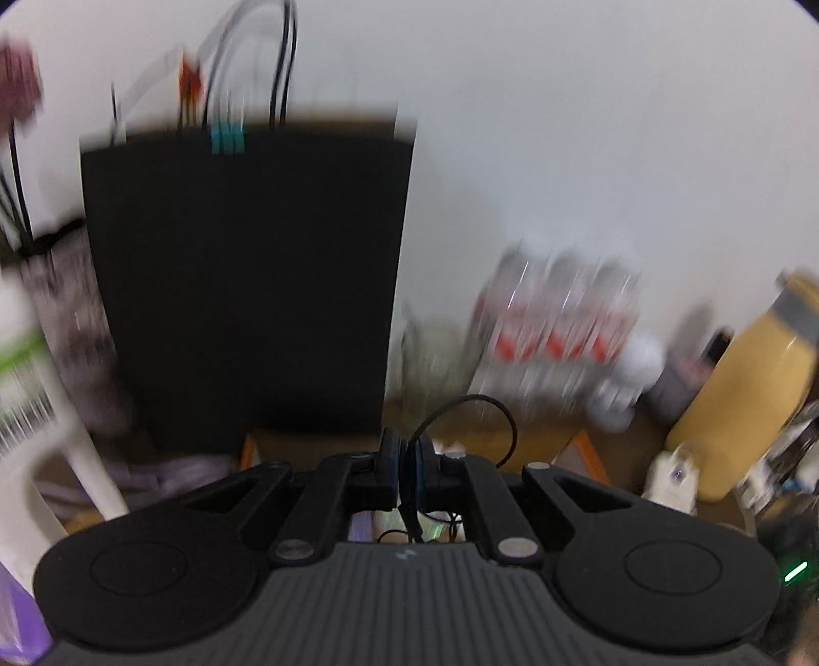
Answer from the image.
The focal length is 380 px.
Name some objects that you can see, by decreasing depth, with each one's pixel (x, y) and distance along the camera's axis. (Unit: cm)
- clear plastic water bottle: [614, 292]; 39.0 cm
- clear plastic water bottle: [570, 322]; 38.8 cm
- clear plastic water bottle: [509, 319]; 37.7 cm
- white power adapter: [672, 480]; 35.7 cm
- black shopping bag: [254, 287]; 25.9 cm

